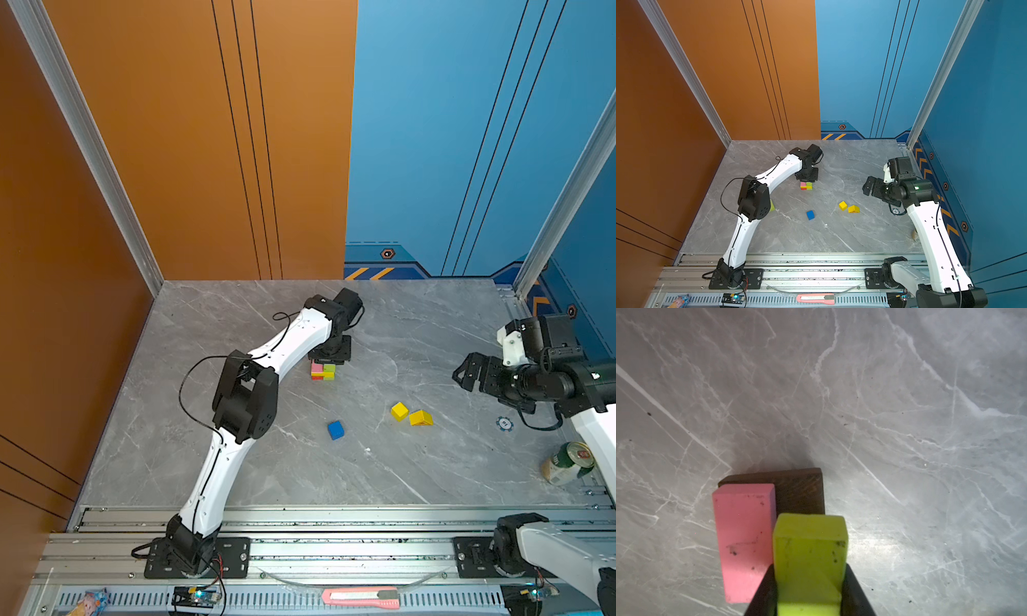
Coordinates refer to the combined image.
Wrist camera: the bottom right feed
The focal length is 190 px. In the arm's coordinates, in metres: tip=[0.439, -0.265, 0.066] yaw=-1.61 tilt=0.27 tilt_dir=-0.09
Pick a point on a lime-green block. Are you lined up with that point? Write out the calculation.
Lime-green block: pixel (810, 558)
Where the gripper would land: (807, 576)
Offset right in the picture: about 0.000 m
Offset up in the picture: about 0.021 m
Picture right, in the arm's axes = (cos(yaw), sin(yaw)) = (cos(-1.61), sin(-1.61)) = (-0.039, -0.999)
Picture up, in the arm's axes = (-sin(yaw), cos(yaw)) = (0.999, -0.039)
Move = offset right * picture right + offset up * picture up = 0.000 * (-0.039, -0.999) + 0.021 * (0.999, -0.039) = (0.021, -0.001) m
Target = tip + move = (0.439, -0.265) + (0.021, -0.001) = (0.460, -0.266) m
Distance to move = sqrt(0.021^2 + (-0.001)^2) = 0.021 m
Lined up (within 0.02 m)? 0.021 >= 0.02, so no
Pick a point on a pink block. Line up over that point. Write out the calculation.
Pink block: pixel (744, 541)
Where the gripper would land: (807, 576)
Offset right in the picture: about -0.033 m
Offset up in the picture: about 0.015 m
Picture right, in the arm's axes = (cos(yaw), sin(yaw)) = (cos(-1.61), sin(-1.61)) = (-0.039, -0.999)
Picture up, in the arm's axes = (-sin(yaw), cos(yaw)) = (0.999, -0.039)
Move = offset right * picture right + offset up * picture up = -0.033 * (-0.039, -0.999) + 0.015 * (0.999, -0.039) = (0.016, 0.032) m
Target = tip + move = (0.439, -0.265) + (0.016, 0.032) = (0.455, -0.233) m
Distance to move = sqrt(0.016^2 + 0.032^2) = 0.036 m
Lined up already (within 0.02 m)? 0.036 >= 0.02, so no
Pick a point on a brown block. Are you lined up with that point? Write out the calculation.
Brown block: pixel (800, 490)
Where the gripper would land: (807, 576)
Offset right in the picture: about -0.004 m
Offset up in the picture: about 0.036 m
Picture right, in the arm's axes = (cos(yaw), sin(yaw)) = (cos(-1.61), sin(-1.61)) = (-0.039, -0.999)
Picture up, in the arm's axes = (-sin(yaw), cos(yaw)) = (0.999, -0.039)
Move = offset right * picture right + offset up * picture up = -0.004 * (-0.039, -0.999) + 0.036 * (0.999, -0.039) = (0.036, 0.003) m
Target = tip + move = (0.439, -0.265) + (0.036, 0.003) = (0.475, -0.262) m
Distance to move = sqrt(0.036^2 + 0.003^2) = 0.036 m
Lined up (within 0.02 m)? 0.036 >= 0.02, so no
